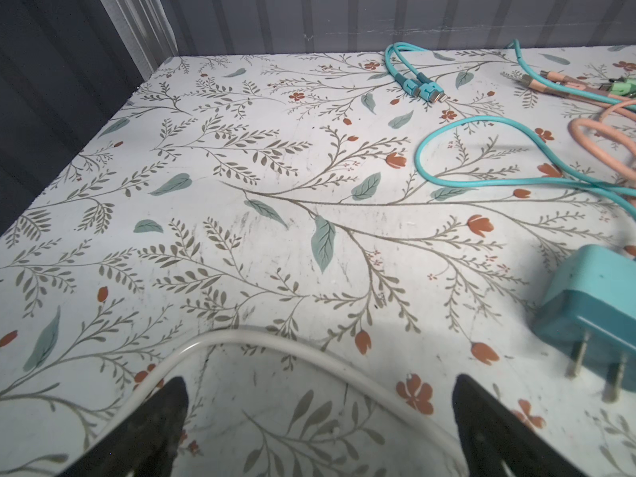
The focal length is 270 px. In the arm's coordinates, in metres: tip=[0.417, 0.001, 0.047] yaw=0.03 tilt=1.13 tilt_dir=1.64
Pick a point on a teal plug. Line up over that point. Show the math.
Teal plug: pixel (618, 317)
Spot straight below the gripper: (323, 408)
Gap right in the picture ≈ 0.120 m
Gap up in the picture ≈ 0.023 m
Picture right, in the arm's axes = (cos(yaw), sin(yaw)) = (cos(0.03), sin(0.03)) = (1.000, 0.030)
Picture up, in the arm's axes = (-sin(yaw), cos(yaw)) = (-0.030, 1.000)
Move = gap right × picture right + gap up × picture up = 0.120 × (1.000, 0.030) + 0.023 × (-0.030, 1.000) = (0.119, 0.027) m
Target = tip + move = (0.417, 0.001) + (0.119, 0.027) = (0.536, 0.028) m
Length of the move = √(0.119² + 0.027²) = 0.122 m
Already lined up (within 0.02 m)? 0.122 ≥ 0.02, so no
